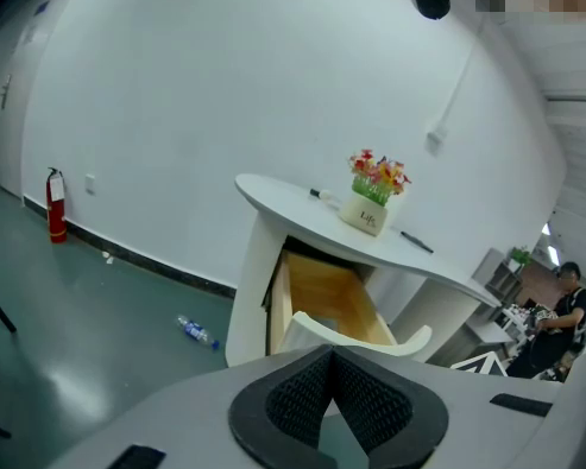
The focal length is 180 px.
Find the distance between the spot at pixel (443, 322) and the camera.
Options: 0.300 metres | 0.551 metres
0.551 metres
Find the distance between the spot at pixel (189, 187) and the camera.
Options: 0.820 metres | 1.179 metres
0.820 metres
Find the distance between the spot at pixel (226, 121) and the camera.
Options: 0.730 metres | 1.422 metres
0.730 metres
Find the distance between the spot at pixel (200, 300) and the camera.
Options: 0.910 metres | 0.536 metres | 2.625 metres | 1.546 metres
0.910 metres
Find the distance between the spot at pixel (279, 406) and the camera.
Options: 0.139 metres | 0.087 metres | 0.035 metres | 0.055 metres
0.055 metres
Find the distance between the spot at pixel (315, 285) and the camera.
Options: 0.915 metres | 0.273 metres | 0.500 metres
0.500 metres
